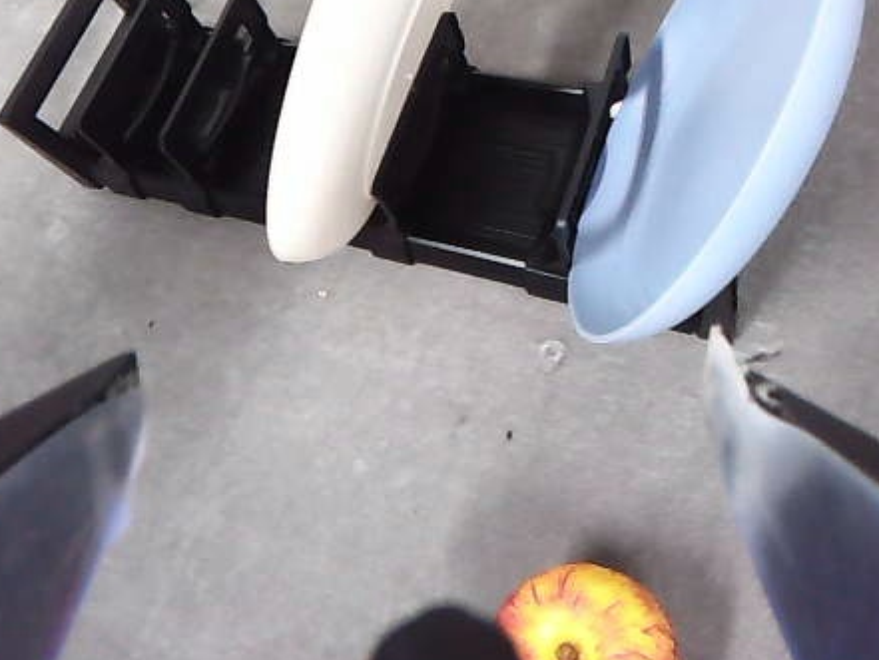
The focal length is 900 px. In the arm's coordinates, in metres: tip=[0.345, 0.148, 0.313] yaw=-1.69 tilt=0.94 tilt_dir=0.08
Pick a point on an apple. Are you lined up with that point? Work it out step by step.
Apple: pixel (585, 629)
Where the gripper would land if it went straight down: (589, 599)
Error right in the picture: about -0.002 m
Error up in the picture: about -0.009 m
Picture right, in the arm's axes = (cos(yaw), sin(yaw)) = (cos(-1.69), sin(-1.69)) = (-0.119, -0.993)
Picture up, in the arm's axes = (-sin(yaw), cos(yaw)) = (0.993, -0.119)
Move = error right * picture right + error up * picture up = -0.002 * (-0.119, -0.993) + (-0.009) * (0.993, -0.119) = (-0.009, 0.003) m
Goal = tip + move = (0.345, 0.148) + (-0.009, 0.003) = (0.336, 0.151) m
Length of the move = sqrt((-0.009)^2 + 0.003^2) = 0.009 m
Lined up (within 0.02 m)? 0.009 < 0.02, so yes
